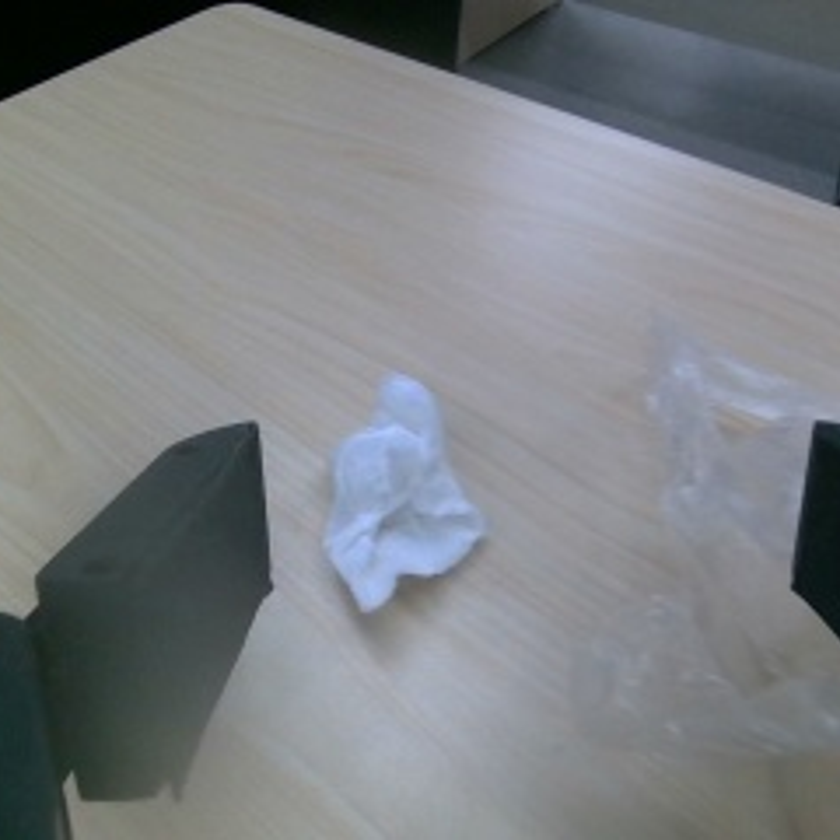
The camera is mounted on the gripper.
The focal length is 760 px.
| the crumpled white tissue at 400,495 measured width | 4.7 cm |
